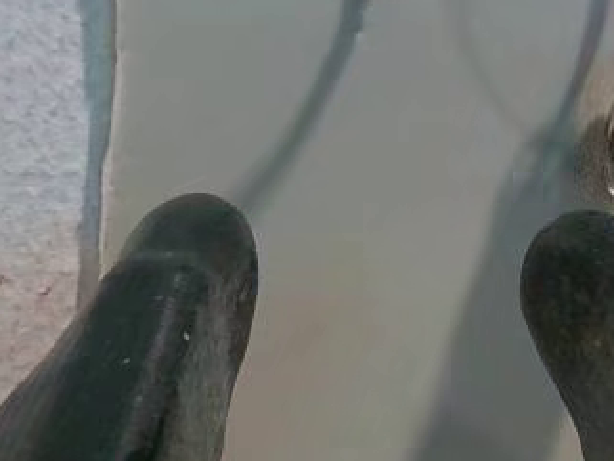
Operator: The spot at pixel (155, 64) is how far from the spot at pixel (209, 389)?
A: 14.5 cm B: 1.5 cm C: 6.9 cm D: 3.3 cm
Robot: C
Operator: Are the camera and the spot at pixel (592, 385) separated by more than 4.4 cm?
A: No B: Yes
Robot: B
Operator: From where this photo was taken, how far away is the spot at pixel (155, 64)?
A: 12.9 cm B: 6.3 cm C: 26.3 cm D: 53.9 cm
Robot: A
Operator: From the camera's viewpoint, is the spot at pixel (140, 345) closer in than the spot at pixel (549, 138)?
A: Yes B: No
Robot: A
